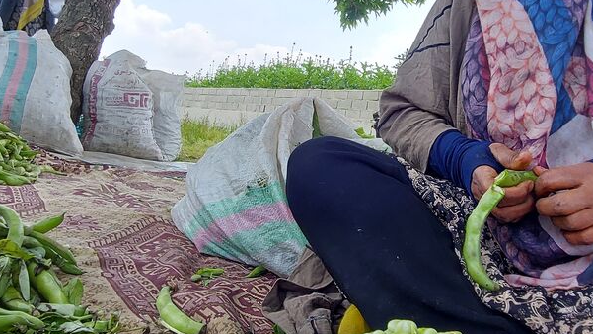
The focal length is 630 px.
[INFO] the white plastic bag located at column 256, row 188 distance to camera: 115cm
